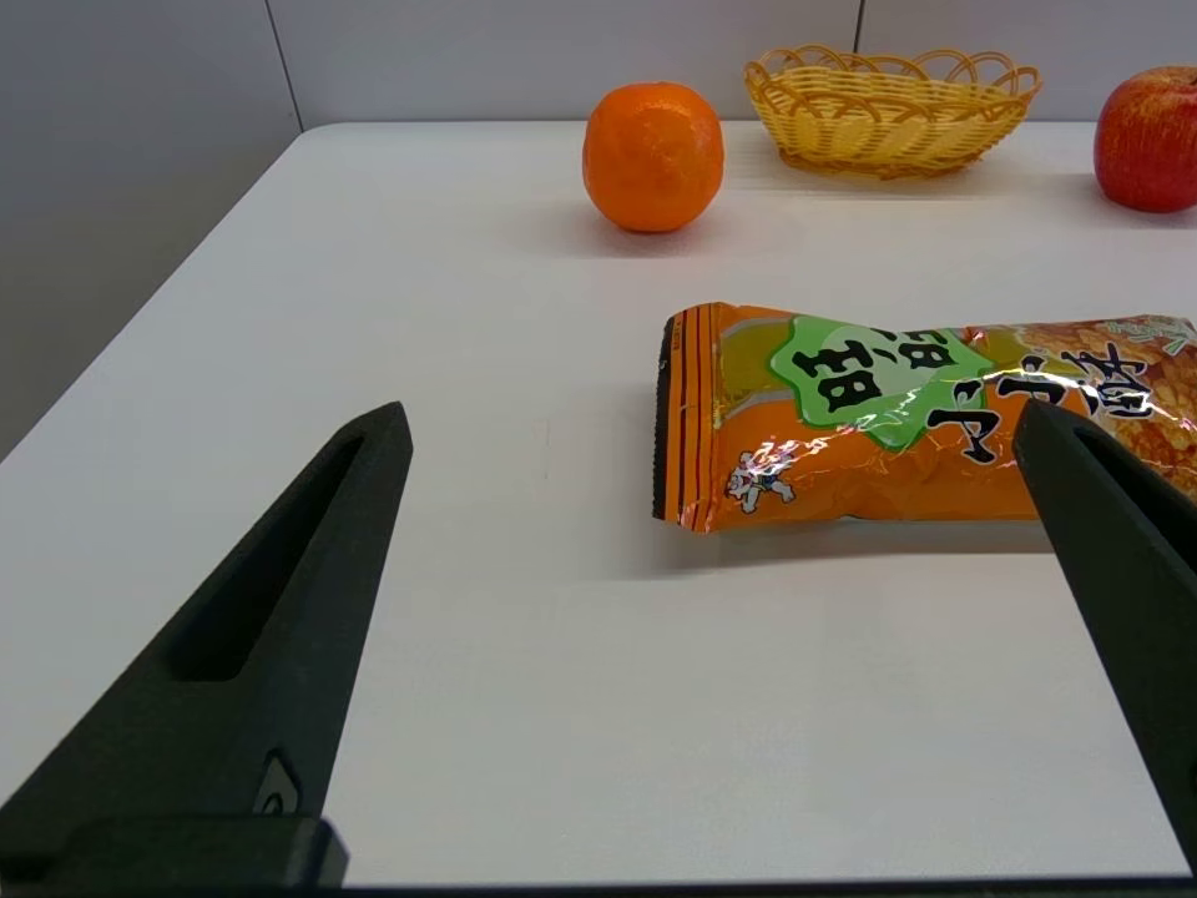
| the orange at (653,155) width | 7.4 cm |
